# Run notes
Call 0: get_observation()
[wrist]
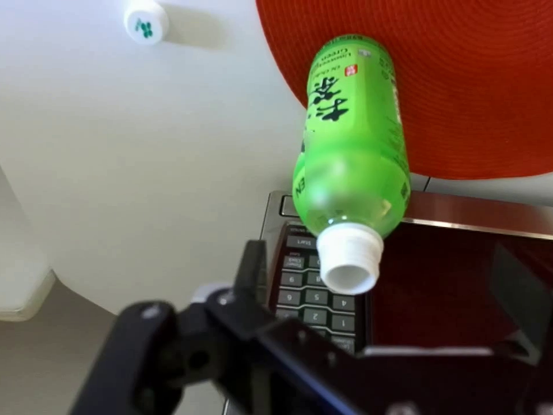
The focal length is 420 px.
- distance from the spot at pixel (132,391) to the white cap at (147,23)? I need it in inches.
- 12.4 inches
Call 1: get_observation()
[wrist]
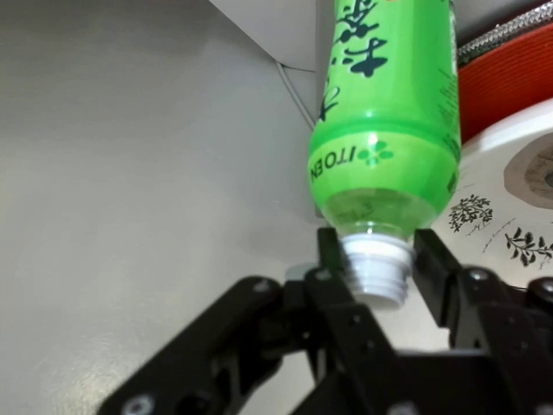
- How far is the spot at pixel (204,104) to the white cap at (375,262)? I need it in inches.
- 26.0 inches
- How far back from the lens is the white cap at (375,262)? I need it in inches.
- 6.0 inches
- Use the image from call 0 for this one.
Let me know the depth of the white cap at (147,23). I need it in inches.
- 13.1 inches
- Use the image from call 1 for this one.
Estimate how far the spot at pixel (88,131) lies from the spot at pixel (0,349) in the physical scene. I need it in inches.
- 14.0 inches
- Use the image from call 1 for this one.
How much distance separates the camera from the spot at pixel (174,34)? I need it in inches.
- 31.2 inches
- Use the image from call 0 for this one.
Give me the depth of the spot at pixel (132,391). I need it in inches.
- 3.3 inches
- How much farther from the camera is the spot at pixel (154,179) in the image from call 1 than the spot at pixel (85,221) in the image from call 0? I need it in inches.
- 7.3 inches
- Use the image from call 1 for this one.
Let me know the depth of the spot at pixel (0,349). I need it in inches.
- 24.6 inches
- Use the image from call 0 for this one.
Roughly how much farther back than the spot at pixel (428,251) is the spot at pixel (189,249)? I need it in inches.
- 7.9 inches
